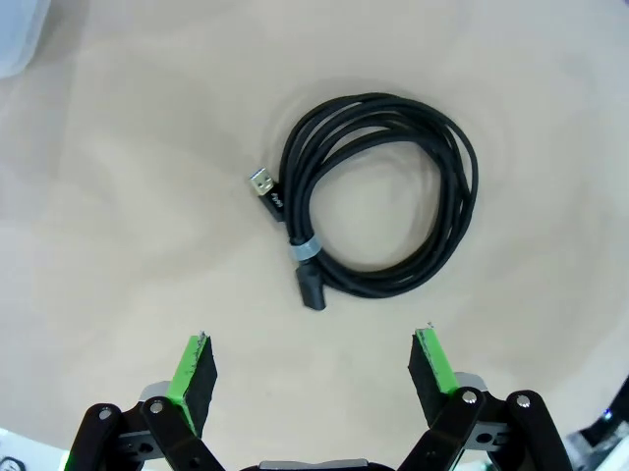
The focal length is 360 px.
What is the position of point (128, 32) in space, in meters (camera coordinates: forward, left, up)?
(0.173, 0.115, 0.130)

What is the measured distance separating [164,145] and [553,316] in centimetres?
38.7

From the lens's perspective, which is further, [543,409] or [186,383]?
[186,383]

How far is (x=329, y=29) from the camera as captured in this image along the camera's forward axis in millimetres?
194

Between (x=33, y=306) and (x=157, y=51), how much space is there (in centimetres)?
21.4

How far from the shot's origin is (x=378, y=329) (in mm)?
271

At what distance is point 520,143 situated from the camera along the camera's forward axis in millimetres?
239

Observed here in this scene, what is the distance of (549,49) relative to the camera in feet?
0.707

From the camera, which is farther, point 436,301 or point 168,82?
point 436,301

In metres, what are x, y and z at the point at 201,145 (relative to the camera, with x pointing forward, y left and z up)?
(0.205, 0.068, 0.059)

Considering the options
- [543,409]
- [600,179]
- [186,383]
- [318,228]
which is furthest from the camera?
[600,179]

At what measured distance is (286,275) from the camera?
0.243 metres

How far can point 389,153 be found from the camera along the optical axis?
0.226 metres

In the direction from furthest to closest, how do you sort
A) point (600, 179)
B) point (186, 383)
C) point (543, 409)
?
point (600, 179) > point (186, 383) > point (543, 409)

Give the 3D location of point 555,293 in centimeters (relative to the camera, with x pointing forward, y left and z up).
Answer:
(29.9, -24.4, -5.3)

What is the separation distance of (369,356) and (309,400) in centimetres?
6.6

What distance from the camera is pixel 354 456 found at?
0.328 meters

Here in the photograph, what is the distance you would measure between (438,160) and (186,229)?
0.172 metres

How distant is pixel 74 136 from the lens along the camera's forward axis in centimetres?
18.7

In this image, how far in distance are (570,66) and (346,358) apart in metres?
0.319

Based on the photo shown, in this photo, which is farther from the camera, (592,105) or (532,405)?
(592,105)

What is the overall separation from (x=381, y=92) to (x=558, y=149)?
0.170 metres

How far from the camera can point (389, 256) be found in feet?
0.823
